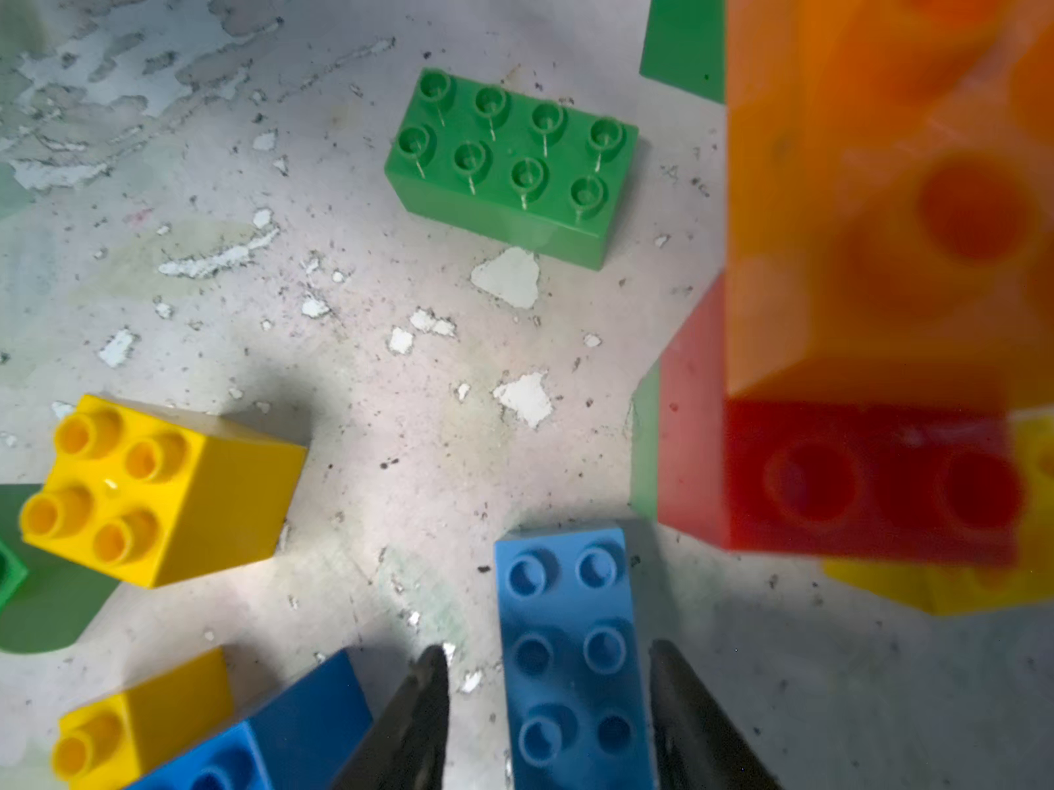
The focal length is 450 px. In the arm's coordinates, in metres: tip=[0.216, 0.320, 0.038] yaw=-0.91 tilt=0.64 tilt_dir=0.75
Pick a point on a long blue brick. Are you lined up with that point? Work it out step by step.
Long blue brick: at (574, 649)
Spot straight below the gripper: (542, 656)
Error right in the picture ≈ 0.008 m
Error up in the picture ≈ 0.002 m
Picture right, in the arm's axes = (cos(yaw), sin(yaw)) = (cos(-0.91), sin(-0.91)) = (0.614, -0.790)
Picture up, in the arm's axes = (-sin(yaw), cos(yaw)) = (0.790, 0.614)
Move = error right · picture right + error up · picture up = 0.008 · (0.614, -0.790) + 0.002 · (0.790, 0.614) = (0.006, -0.005) m
Goal = tip + move = (0.216, 0.320) + (0.006, -0.005) = (0.222, 0.315) m
Length of the move = √(0.006² + (-0.005)²) = 0.008 m
Lined up (within 0.02 m)? 0.008 < 0.02, so yes
